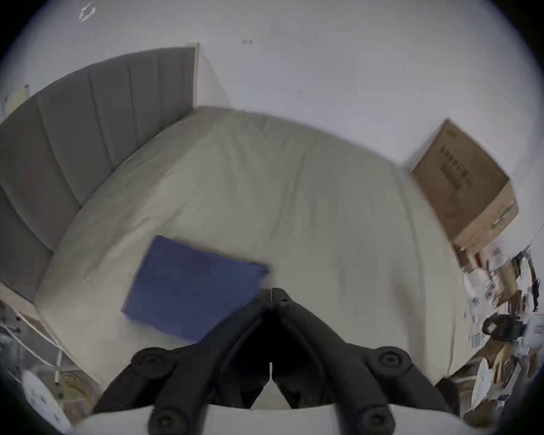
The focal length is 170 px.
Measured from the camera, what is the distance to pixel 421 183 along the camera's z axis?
2.842 feet

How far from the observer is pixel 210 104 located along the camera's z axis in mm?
822

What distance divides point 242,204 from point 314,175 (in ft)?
0.946

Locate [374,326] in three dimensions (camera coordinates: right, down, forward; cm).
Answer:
(23.1, 24.3, 29.6)

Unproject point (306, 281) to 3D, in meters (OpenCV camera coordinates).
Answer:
(0.070, 0.129, 0.332)

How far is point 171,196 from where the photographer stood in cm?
37.2

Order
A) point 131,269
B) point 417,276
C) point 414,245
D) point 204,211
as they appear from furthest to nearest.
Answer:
point 414,245, point 417,276, point 204,211, point 131,269

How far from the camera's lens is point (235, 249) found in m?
0.337

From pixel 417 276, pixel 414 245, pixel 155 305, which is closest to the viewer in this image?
pixel 155 305

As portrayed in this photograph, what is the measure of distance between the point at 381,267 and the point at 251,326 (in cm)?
46.3

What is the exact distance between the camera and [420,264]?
462mm

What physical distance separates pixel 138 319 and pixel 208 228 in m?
0.228

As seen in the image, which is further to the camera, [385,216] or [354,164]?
[354,164]

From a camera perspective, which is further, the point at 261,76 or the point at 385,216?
the point at 261,76

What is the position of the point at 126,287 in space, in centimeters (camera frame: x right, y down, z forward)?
(-26.3, 12.7, 22.4)

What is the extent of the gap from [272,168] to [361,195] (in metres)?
0.344

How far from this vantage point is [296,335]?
0.210 feet

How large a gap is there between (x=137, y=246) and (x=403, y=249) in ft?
2.446

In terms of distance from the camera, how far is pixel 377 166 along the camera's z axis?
83.7 cm

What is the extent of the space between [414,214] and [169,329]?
978 mm

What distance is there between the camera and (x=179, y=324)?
0.211 meters

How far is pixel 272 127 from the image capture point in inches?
29.45
